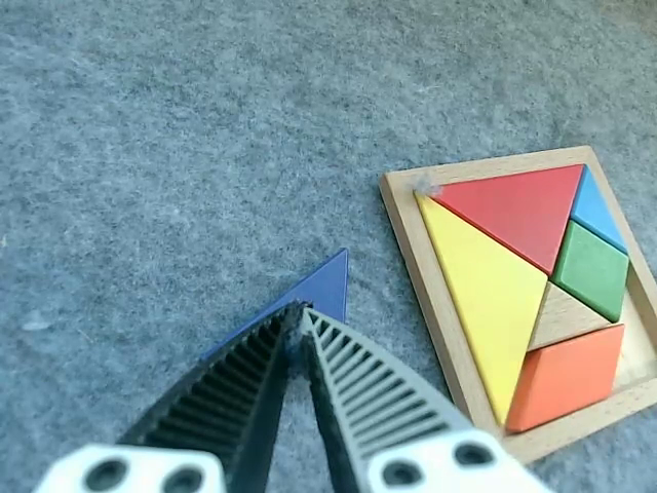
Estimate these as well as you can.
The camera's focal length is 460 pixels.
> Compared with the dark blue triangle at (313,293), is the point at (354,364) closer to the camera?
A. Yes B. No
A
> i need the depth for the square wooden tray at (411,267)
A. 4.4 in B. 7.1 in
B
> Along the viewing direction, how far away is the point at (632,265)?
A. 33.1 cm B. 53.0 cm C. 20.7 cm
C
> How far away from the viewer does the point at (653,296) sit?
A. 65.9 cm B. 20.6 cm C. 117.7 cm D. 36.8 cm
B
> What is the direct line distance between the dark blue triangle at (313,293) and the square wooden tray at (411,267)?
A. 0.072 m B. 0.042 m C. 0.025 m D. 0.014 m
B
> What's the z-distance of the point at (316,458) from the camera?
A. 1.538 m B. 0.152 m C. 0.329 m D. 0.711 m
B
